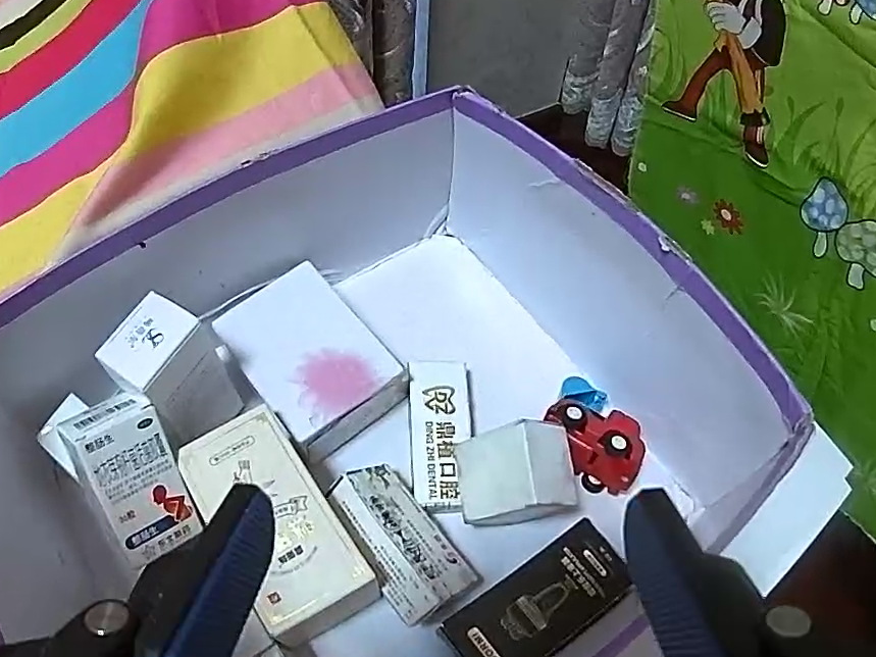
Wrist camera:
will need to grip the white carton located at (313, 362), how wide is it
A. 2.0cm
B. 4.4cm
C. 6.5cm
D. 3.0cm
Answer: C. 6.5cm
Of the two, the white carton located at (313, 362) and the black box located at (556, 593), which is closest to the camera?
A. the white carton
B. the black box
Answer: B. the black box
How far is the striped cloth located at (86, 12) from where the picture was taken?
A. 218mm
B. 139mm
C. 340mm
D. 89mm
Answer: C. 340mm
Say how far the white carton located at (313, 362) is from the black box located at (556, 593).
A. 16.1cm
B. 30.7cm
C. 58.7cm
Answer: A. 16.1cm
